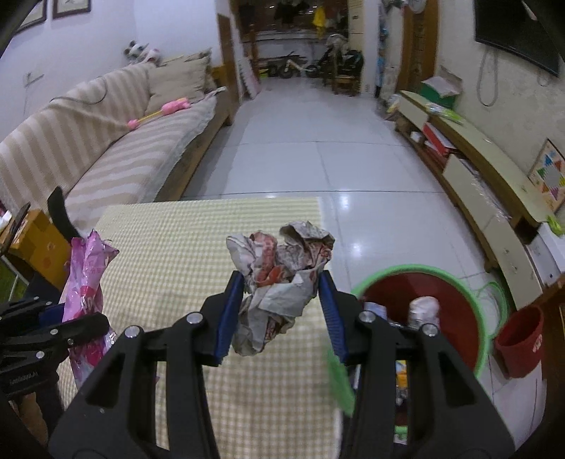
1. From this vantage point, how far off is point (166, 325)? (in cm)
24.6 centimeters
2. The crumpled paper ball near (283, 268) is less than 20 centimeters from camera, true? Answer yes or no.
Yes
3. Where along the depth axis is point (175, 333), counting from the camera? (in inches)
2.5 inches
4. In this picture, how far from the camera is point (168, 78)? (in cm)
117.1 centimeters
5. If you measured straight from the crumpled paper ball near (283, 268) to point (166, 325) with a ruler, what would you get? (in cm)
24.8 centimeters
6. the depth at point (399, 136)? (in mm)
1577 millimeters
